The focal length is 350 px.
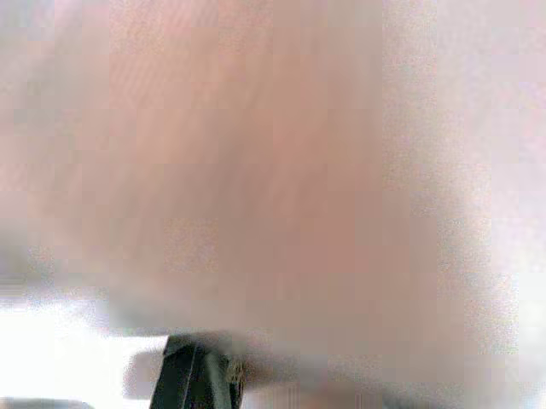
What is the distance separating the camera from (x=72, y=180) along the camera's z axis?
11.3 cm

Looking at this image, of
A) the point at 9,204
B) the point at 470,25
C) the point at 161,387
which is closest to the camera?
the point at 161,387

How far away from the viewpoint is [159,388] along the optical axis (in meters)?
0.066

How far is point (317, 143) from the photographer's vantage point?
12.7cm

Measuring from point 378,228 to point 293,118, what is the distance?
51 mm

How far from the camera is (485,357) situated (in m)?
0.113

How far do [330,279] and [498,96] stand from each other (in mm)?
87

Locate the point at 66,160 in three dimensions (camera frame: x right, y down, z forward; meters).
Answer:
(-0.070, -0.014, 0.116)

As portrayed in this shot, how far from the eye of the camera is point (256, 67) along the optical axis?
5.17 inches

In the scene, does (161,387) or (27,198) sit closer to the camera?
(161,387)

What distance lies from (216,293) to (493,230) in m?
0.095

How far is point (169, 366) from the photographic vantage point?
2.74 inches

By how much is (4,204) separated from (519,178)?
0.160m

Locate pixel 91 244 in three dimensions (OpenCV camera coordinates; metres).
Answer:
(-0.059, 0.014, 0.112)

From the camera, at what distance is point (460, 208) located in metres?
0.108

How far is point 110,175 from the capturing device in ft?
0.438

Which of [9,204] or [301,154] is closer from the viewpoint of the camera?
[9,204]

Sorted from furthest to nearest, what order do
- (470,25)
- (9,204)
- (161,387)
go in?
1. (470,25)
2. (9,204)
3. (161,387)

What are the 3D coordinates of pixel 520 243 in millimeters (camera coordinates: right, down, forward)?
(80, 14, 111)

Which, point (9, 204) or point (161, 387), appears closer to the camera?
point (161, 387)

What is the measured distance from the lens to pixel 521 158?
0.113m

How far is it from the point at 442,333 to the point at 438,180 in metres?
0.052

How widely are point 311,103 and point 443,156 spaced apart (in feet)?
0.155
